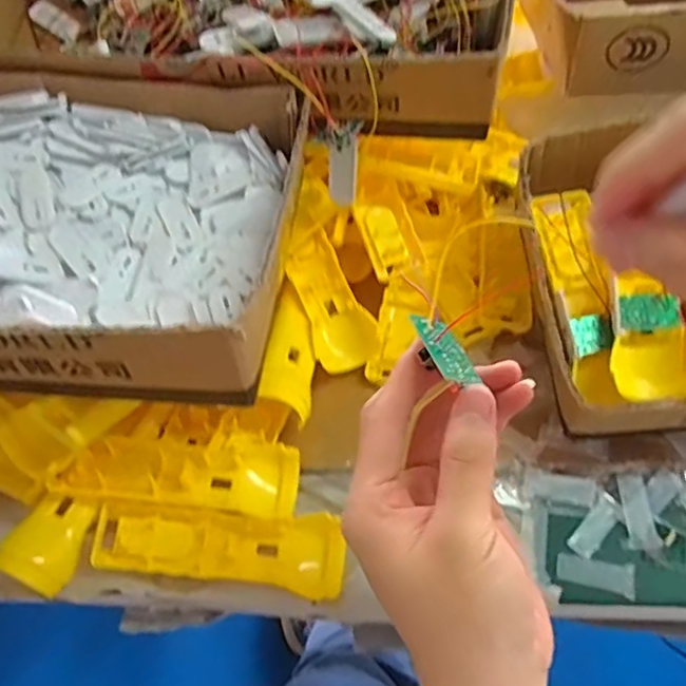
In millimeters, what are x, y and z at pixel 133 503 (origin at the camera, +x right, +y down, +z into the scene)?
(-142, 109, 442)

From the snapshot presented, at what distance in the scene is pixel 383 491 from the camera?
257 millimetres

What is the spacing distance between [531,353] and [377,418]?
0.287 metres

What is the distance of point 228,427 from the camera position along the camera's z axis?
48.1 centimetres

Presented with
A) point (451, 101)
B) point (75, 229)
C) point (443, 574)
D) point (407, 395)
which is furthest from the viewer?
point (451, 101)

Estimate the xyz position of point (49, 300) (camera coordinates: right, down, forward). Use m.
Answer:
(-0.172, -0.025, 0.383)

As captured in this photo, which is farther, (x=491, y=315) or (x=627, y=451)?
(x=491, y=315)

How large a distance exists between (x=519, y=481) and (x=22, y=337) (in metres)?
0.328

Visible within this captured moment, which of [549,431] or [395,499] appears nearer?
[395,499]

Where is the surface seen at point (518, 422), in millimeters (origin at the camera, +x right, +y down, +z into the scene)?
(129, 58, 479)

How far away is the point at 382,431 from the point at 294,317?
10.07 inches

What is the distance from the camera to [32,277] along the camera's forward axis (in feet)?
1.303

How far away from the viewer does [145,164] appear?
1.499 ft

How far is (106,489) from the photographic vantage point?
1.442 ft

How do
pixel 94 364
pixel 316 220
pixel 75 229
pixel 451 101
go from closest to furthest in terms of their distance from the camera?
1. pixel 94 364
2. pixel 75 229
3. pixel 451 101
4. pixel 316 220

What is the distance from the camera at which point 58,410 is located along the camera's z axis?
0.403m

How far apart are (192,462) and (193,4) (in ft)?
1.211

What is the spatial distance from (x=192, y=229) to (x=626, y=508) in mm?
346

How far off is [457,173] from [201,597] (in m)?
0.368

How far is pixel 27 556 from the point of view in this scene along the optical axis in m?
0.425

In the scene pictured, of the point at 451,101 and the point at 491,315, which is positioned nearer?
the point at 451,101

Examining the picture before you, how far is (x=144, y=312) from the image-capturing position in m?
0.387

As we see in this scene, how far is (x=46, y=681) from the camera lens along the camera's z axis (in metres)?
1.078
